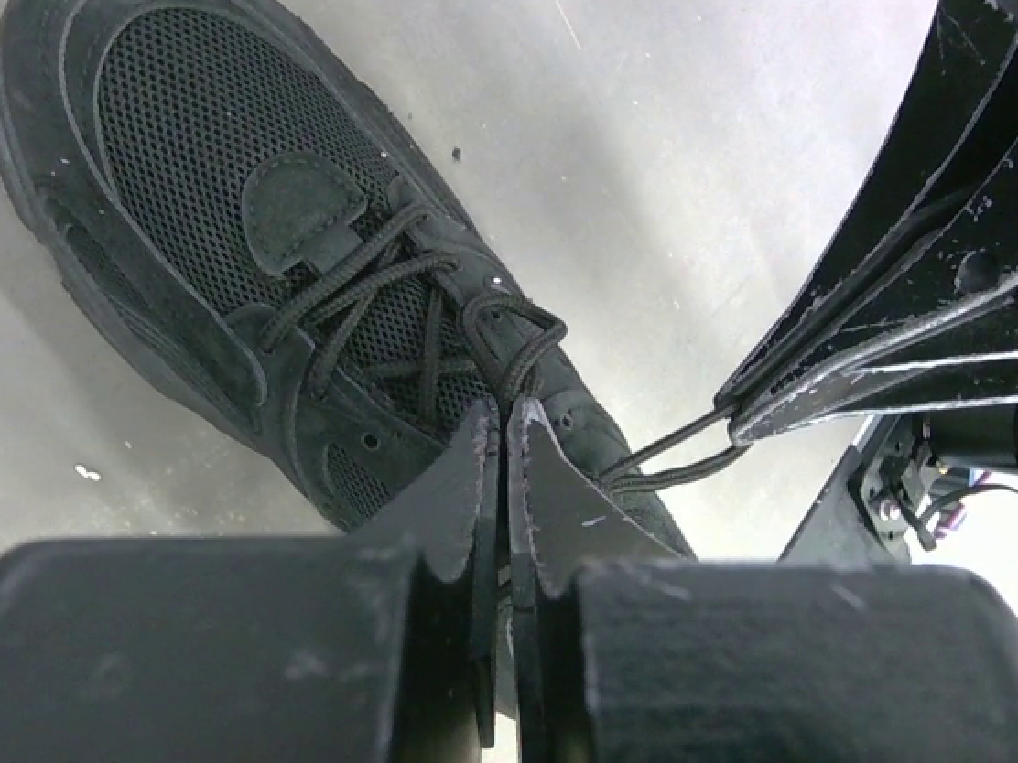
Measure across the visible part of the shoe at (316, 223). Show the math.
Physical span ≈ 9.4 cm
Edge pixels: (138, 369), (415, 144)
Span in pixels = √((415 - 138)² + (369 - 144)²) = 357 px
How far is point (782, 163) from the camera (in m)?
0.39
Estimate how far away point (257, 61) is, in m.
0.16
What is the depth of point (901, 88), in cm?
46.7
